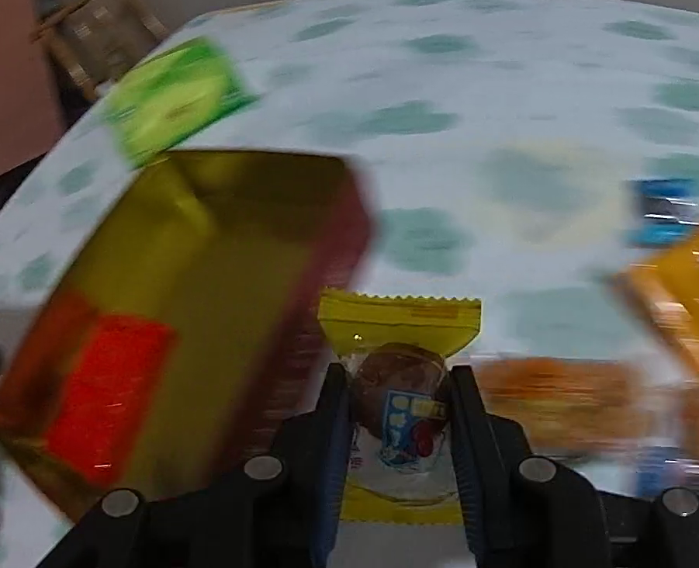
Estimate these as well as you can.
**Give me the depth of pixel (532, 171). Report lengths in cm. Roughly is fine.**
28 centimetres

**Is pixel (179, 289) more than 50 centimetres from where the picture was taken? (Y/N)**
N

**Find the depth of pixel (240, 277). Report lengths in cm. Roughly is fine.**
30 centimetres

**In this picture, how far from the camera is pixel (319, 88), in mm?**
407 millimetres

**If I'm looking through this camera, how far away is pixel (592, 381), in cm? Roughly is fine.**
18 centimetres

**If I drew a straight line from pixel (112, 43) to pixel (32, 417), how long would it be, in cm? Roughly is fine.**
165 centimetres

